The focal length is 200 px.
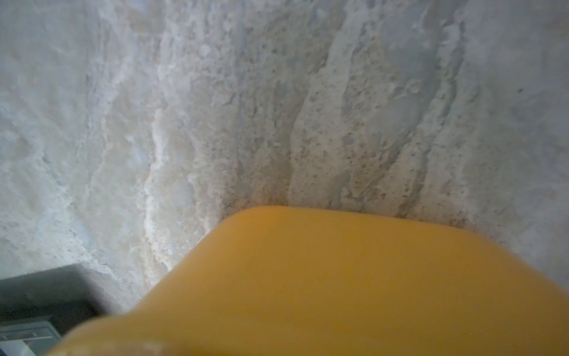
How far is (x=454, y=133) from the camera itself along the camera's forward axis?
0.246ft

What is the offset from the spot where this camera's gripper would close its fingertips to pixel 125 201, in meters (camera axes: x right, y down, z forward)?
(-0.087, -0.038, 0.010)

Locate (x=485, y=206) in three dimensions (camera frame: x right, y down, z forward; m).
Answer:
(0.079, 0.012, 0.082)

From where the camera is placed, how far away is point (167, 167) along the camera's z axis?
95 millimetres

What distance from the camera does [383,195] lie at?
0.283 ft

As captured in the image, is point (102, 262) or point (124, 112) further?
point (102, 262)

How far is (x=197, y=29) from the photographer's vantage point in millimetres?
75

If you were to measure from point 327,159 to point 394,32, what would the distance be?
0.047m

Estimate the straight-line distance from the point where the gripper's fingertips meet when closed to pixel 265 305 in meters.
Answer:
0.054

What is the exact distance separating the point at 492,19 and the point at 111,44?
137 mm

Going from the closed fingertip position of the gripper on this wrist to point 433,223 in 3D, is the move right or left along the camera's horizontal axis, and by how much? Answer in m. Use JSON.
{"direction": "right", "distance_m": 0.061}

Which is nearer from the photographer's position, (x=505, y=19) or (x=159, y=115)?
(x=505, y=19)

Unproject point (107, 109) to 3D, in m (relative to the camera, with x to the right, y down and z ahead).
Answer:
(-0.083, -0.027, 0.090)

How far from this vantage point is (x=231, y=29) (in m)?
0.074

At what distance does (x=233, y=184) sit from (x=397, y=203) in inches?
2.90

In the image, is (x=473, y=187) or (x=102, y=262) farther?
(x=102, y=262)

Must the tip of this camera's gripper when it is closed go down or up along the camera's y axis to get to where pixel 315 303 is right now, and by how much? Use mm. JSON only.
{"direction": "up", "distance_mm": 22}

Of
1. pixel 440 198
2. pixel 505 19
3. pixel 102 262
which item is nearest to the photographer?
pixel 505 19

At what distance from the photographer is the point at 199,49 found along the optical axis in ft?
0.253

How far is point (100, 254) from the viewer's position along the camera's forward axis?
11.9 cm

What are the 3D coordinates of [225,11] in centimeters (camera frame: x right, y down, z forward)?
(-2.5, -5.5, 7.2)

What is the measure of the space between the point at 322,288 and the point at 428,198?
0.204 ft

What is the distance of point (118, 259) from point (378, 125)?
15.7 centimetres

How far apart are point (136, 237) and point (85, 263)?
0.046 meters

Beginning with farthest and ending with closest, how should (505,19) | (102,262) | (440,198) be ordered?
(102,262) → (440,198) → (505,19)

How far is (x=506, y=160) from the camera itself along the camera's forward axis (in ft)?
0.249

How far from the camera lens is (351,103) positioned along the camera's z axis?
76 mm
